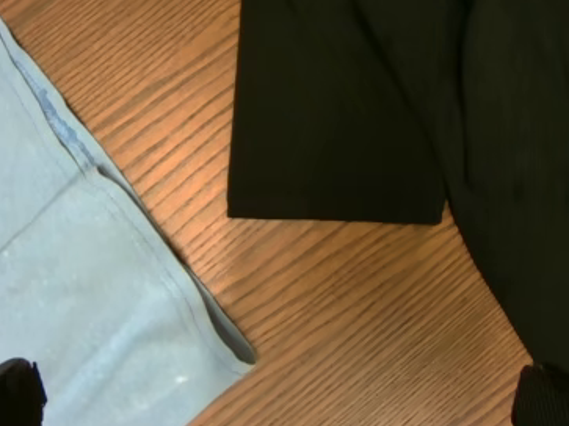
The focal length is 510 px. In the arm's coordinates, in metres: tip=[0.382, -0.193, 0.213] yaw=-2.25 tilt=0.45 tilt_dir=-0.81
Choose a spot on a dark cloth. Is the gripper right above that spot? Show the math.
Dark cloth: at (478, 68)
Where the gripper would land: (257, 262)
Offset right in the image: about 0.139 m
Offset up in the image: about 0.122 m
Image right, in the arm's axes = (cos(yaw), sin(yaw)) = (cos(-2.25), sin(-2.25)) = (-0.628, -0.778)
Image up, in the arm's axes = (-sin(yaw), cos(yaw)) = (0.778, -0.628)
Move = offset right * image right + offset up * image up = 0.139 * (-0.628, -0.778) + 0.122 * (0.778, -0.628) = (0.008, -0.185) m
Goal = tip + move = (0.382, -0.193) + (0.008, -0.185) = (0.390, -0.378) m
Distance to move = sqrt(0.008^2 + (-0.185)^2) = 0.185 m
Lined up (within 0.02 m)? 0.185 >= 0.02, so no
